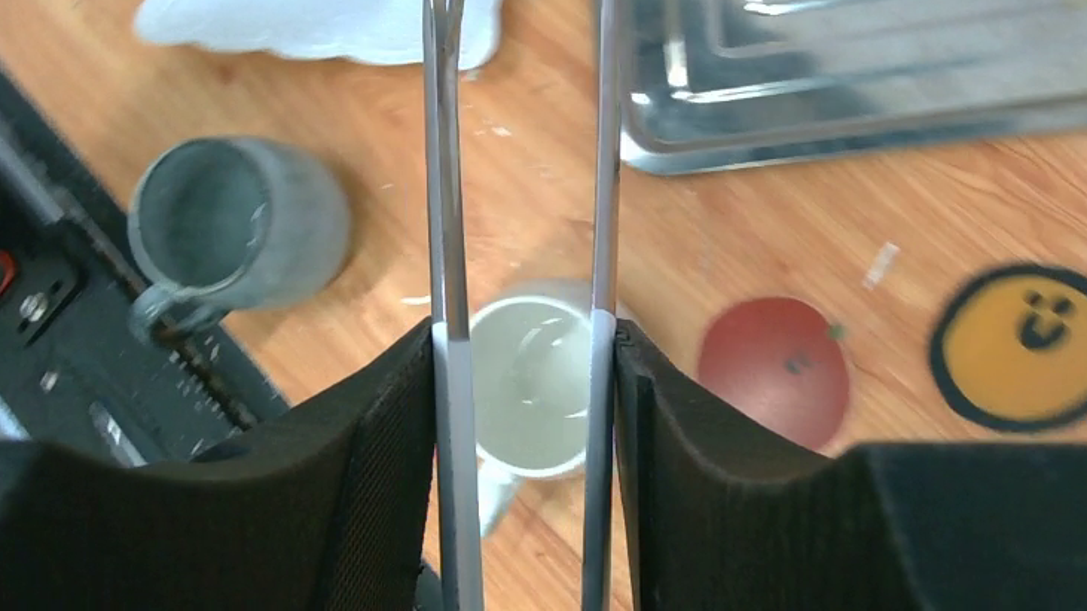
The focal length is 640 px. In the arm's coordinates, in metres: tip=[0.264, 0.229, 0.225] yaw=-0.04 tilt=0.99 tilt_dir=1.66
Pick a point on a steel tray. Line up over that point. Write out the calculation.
Steel tray: at (884, 63)
Going straight down, the gripper lands at: (620, 328)
Error right in the picture ≈ 0.143 m
Error up in the picture ≈ 0.140 m
Picture right, in the arm's axes = (cos(yaw), sin(yaw)) = (cos(-0.04), sin(-0.04)) = (0.999, -0.040)
Picture up, in the arm's axes = (-sin(yaw), cos(yaw)) = (0.040, 0.999)
Move = error right × picture right + error up × picture up = 0.143 × (0.999, -0.040) + 0.140 × (0.040, 0.999) = (0.148, 0.134) m
New position = tip + move = (0.264, 0.229) + (0.148, 0.134) = (0.412, 0.363) m
Distance to move = √(0.148² + 0.134²) = 0.200 m
Already lined up (within 0.02 m)? 0.200 ≥ 0.02, so no
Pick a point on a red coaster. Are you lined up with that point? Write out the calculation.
Red coaster: at (775, 366)
Going straight down, the gripper lands at: (620, 328)
Error right in the picture ≈ 0.082 m
Error up in the picture ≈ -0.020 m
Picture right, in the arm's axes = (cos(yaw), sin(yaw)) = (cos(-0.04), sin(-0.04)) = (0.999, -0.040)
Picture up, in the arm's axes = (-sin(yaw), cos(yaw)) = (0.040, 0.999)
Move = error right × picture right + error up × picture up = 0.082 × (0.999, -0.040) + (-0.020) × (0.040, 0.999) = (0.081, -0.023) m
New position = tip + move = (0.264, 0.229) + (0.081, -0.023) = (0.345, 0.206) m
Distance to move = √(0.081² + (-0.023)²) = 0.084 m
Lined up (within 0.02 m)? 0.084 ≥ 0.02, so no
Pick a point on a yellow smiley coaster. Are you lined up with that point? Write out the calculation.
Yellow smiley coaster: at (1031, 345)
Going straight down, the gripper lands at: (620, 328)
Error right in the picture ≈ 0.203 m
Error up in the picture ≈ -0.008 m
Picture right, in the arm's axes = (cos(yaw), sin(yaw)) = (cos(-0.04), sin(-0.04)) = (0.999, -0.040)
Picture up, in the arm's axes = (-sin(yaw), cos(yaw)) = (0.040, 0.999)
Move = error right × picture right + error up × picture up = 0.203 × (0.999, -0.040) + (-0.008) × (0.040, 0.999) = (0.202, -0.016) m
New position = tip + move = (0.264, 0.229) + (0.202, -0.016) = (0.466, 0.213) m
Distance to move = √(0.202² + (-0.016)²) = 0.203 m
Lined up (within 0.02 m)? 0.203 ≥ 0.02, so no
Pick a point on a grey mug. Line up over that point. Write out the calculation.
Grey mug: at (235, 216)
Going straight down, the gripper lands at: (620, 328)
Error right in the picture ≈ -0.230 m
Error up in the picture ≈ 0.067 m
Picture right, in the arm's axes = (cos(yaw), sin(yaw)) = (cos(-0.04), sin(-0.04)) = (0.999, -0.040)
Picture up, in the arm's axes = (-sin(yaw), cos(yaw)) = (0.040, 0.999)
Move = error right × picture right + error up × picture up = -0.230 × (0.999, -0.040) + 0.067 × (0.040, 0.999) = (-0.227, 0.076) m
New position = tip + move = (0.264, 0.229) + (-0.227, 0.076) = (0.037, 0.305) m
Distance to move = √((-0.227)² + 0.076²) = 0.239 m
Already lined up (within 0.02 m)? 0.239 ≥ 0.02, so no
